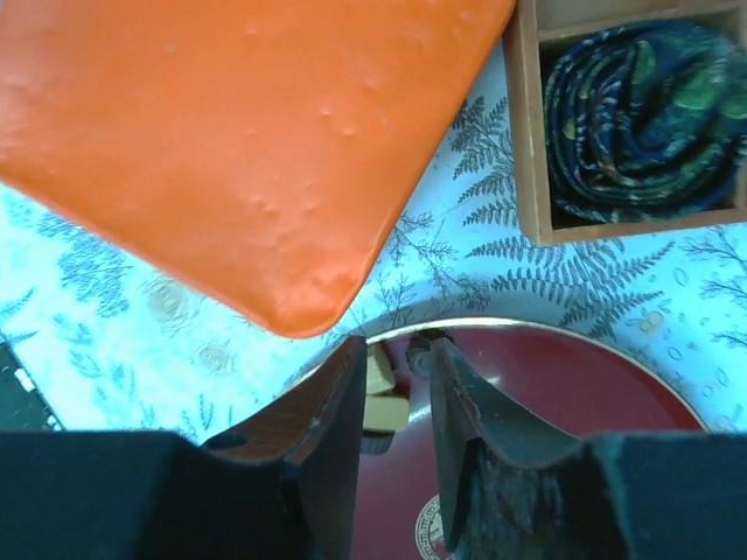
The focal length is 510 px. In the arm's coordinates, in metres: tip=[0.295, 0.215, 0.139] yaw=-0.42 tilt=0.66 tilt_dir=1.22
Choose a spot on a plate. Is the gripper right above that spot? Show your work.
Plate: pixel (578, 373)
Going straight down, the gripper lands at: (413, 265)
Offset right in the image ≈ 0.094 m
Offset up in the image ≈ -0.061 m
Image right, in the arm's axes = (cos(yaw), sin(yaw)) = (cos(-0.42), sin(-0.42)) = (0.913, -0.408)
Image up, in the arm's axes = (-sin(yaw), cos(yaw)) = (0.408, 0.913)
Move = offset right × image right + offset up × image up = 0.094 × (0.913, -0.408) + (-0.061) × (0.408, 0.913) = (0.061, -0.094) m
Target = tip + move = (0.295, 0.215) + (0.061, -0.094) = (0.356, 0.121) m
Distance to move = √(0.061² + (-0.094)²) = 0.112 m
Lined up (within 0.02 m)? 0.112 ≥ 0.02, so no
